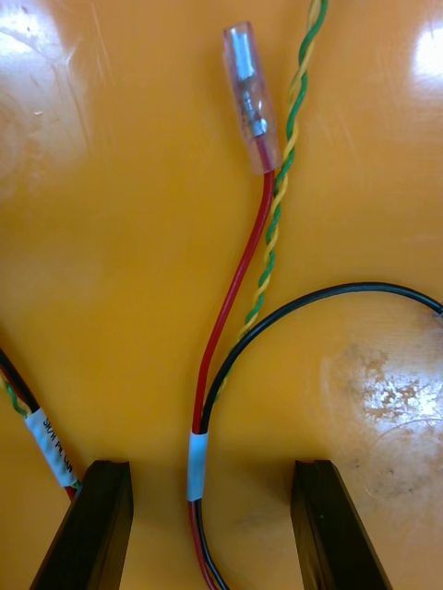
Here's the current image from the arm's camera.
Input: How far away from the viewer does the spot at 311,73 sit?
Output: 6.5 cm
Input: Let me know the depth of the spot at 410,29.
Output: 6.3 cm
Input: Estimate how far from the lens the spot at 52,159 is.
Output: 7.1 cm
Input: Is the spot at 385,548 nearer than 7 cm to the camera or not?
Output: no
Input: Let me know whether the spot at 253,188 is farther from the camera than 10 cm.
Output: no
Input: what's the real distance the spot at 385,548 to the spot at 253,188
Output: 11.4 cm
